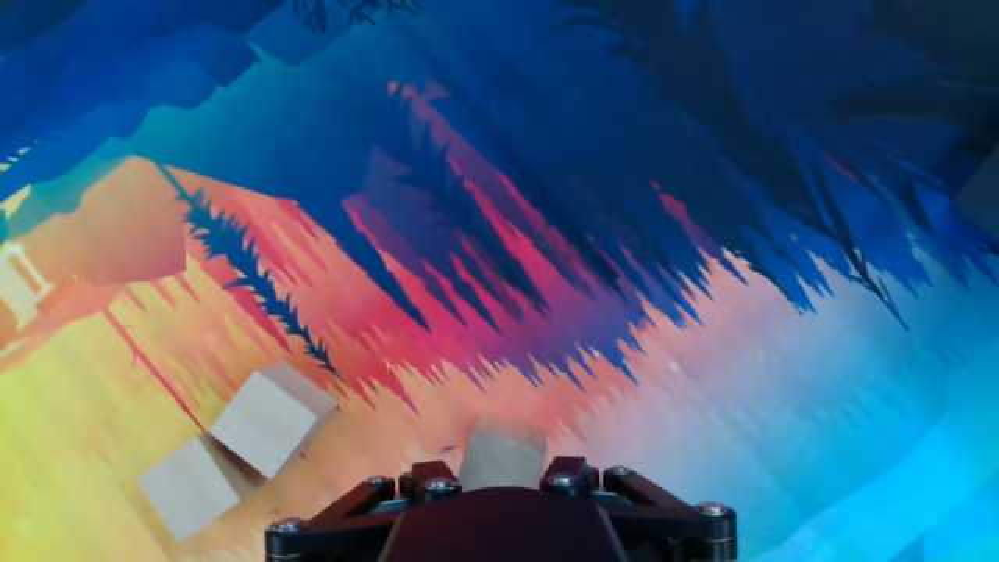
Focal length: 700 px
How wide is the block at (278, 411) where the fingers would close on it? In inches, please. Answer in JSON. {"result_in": 1.3}
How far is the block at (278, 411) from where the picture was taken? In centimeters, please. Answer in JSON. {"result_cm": 26.7}
